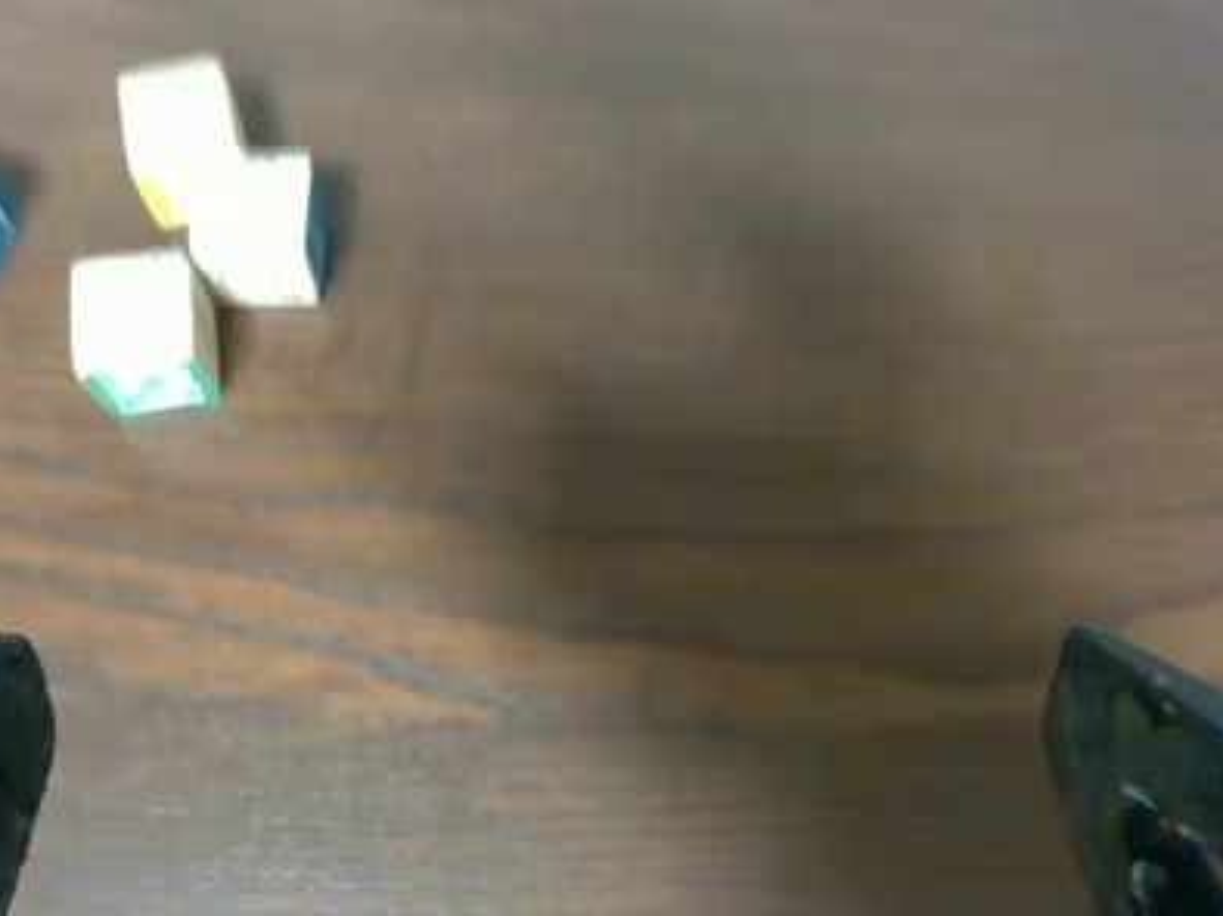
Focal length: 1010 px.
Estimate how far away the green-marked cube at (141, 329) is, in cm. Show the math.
Actual size ≈ 4.3 cm
Edges: (133, 252), (151, 412)
Apparent size = sqrt((151 - 133)^2 + (412 - 252)^2) = 161 px
Distance from the camera = focal length * actual size / apparent size = 1010 * 4.3 / 161 = 27.0 cm
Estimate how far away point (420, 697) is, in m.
0.247
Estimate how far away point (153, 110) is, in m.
0.283
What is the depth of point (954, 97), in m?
0.330
